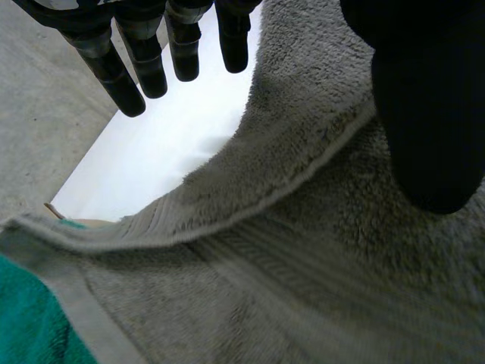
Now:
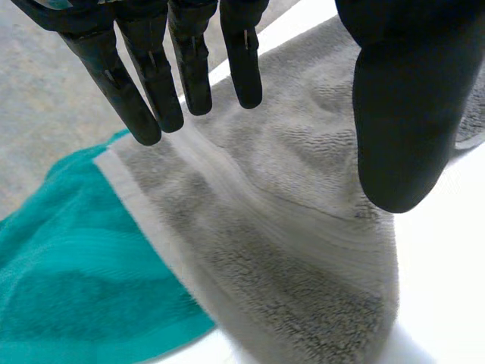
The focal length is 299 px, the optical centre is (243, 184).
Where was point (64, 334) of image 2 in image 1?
out of view
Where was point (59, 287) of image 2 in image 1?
out of view
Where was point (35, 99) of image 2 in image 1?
out of view
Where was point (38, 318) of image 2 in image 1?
out of view
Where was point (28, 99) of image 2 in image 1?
out of view
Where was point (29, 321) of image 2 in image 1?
out of view
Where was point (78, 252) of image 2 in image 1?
out of view
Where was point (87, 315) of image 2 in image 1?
out of view
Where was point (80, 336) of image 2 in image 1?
out of view
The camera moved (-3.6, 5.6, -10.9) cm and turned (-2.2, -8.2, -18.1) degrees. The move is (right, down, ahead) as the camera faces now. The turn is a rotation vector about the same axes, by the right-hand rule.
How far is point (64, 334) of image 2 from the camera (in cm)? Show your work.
Same point in image 1: out of view, so can't triangulate
Estimated depth ≈ 20.2 cm
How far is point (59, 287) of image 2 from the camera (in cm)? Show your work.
Same point in image 1: out of view, so can't triangulate
Estimated depth ≈ 22.0 cm
